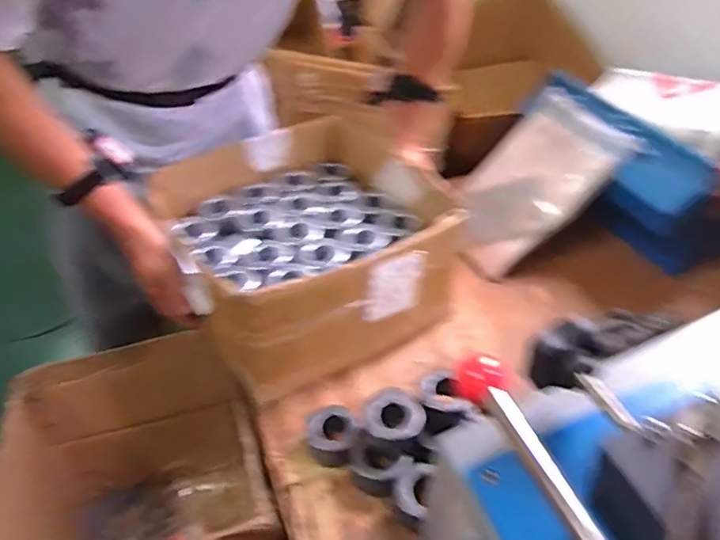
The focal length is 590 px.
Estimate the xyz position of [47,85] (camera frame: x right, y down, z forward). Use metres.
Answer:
(-0.447, -0.265, 0.846)

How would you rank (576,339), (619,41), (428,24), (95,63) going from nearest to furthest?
(576,339)
(95,63)
(428,24)
(619,41)

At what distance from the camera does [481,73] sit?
1.39m

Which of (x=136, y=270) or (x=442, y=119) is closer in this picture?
(x=136, y=270)

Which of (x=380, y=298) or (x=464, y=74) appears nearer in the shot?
(x=380, y=298)

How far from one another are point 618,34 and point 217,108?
905 mm

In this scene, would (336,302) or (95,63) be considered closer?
(336,302)

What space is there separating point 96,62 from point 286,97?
326 millimetres

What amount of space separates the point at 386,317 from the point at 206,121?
0.40 metres

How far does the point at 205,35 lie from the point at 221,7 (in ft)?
0.15

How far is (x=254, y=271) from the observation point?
75.2 centimetres

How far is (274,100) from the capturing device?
98.2cm

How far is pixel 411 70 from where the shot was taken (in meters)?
0.85

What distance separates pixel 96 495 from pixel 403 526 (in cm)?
55.5

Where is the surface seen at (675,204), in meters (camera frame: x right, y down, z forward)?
(0.429, -0.089, 0.804)

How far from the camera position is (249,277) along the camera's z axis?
0.74m

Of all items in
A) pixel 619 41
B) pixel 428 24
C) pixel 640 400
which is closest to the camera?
pixel 640 400

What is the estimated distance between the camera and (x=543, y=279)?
2.989ft

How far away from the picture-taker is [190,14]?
0.71 meters

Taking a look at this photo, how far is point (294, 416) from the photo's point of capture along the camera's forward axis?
2.321 ft

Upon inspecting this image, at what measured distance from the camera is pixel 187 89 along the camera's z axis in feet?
2.69

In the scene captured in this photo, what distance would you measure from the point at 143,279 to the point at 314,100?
47.7 centimetres

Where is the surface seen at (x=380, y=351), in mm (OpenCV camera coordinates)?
(27, 107, 777)
